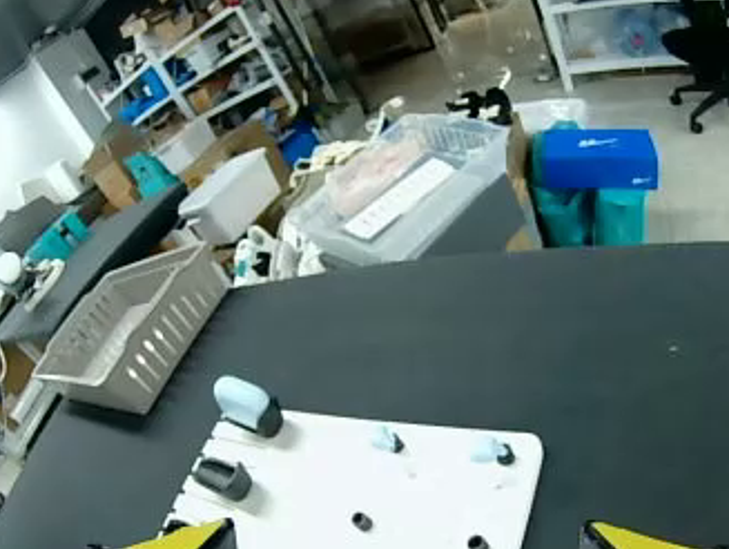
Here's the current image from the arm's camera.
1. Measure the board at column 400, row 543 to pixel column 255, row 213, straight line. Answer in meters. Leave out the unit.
1.80
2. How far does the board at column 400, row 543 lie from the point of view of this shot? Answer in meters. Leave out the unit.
0.25
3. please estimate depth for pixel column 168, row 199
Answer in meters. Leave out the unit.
1.53
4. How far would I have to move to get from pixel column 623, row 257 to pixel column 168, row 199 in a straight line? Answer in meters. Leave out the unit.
1.50
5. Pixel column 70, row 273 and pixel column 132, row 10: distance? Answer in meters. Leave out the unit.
3.84
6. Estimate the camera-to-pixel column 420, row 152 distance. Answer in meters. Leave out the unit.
0.98
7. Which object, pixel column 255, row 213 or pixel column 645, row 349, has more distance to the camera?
pixel column 255, row 213
